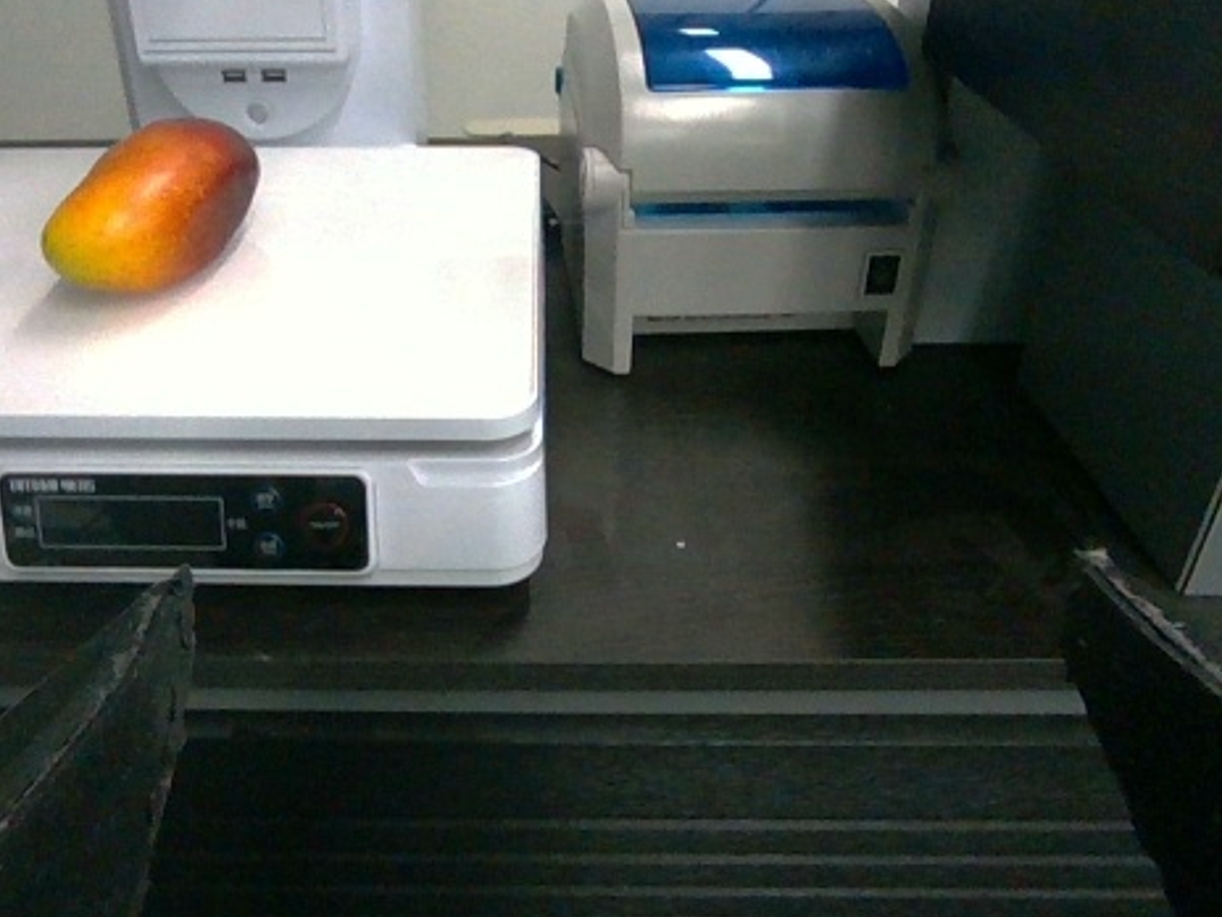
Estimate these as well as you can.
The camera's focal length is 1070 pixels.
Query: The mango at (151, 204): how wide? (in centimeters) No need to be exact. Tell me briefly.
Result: It's about 6 centimeters across.
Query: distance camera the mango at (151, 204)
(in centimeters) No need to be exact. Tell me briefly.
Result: 42 centimeters, roughly.
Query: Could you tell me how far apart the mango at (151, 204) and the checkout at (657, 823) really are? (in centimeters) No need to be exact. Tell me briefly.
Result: The distance is about 31 centimeters.
